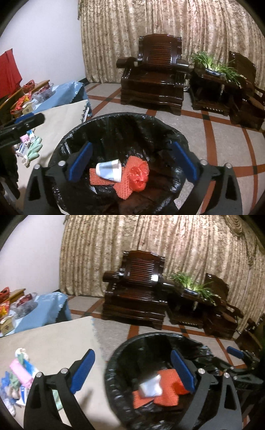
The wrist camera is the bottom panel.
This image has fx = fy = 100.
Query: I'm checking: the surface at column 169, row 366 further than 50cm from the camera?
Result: No.
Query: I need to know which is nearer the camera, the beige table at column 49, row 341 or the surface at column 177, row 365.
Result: surface at column 177, row 365
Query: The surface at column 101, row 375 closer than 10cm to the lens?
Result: No.
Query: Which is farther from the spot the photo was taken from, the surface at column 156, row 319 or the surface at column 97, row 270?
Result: surface at column 97, row 270
